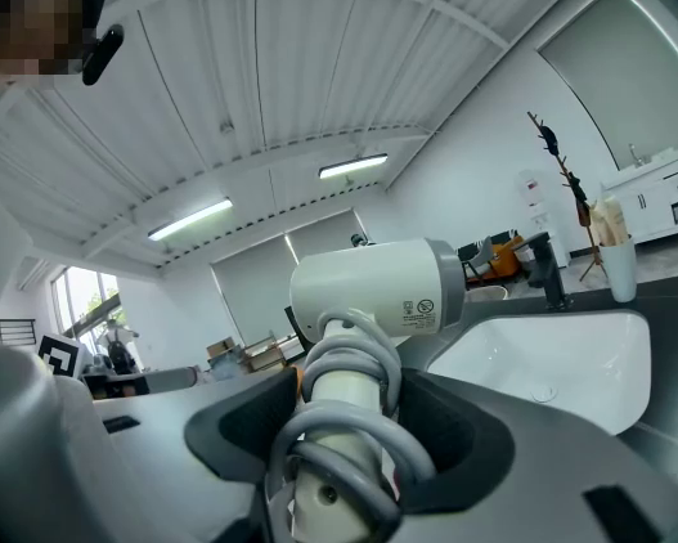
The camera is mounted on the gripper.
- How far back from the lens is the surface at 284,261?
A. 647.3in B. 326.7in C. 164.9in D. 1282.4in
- C
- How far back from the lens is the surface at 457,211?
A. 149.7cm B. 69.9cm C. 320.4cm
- C
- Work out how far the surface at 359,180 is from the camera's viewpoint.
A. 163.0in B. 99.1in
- A
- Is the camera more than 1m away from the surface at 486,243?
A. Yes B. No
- A
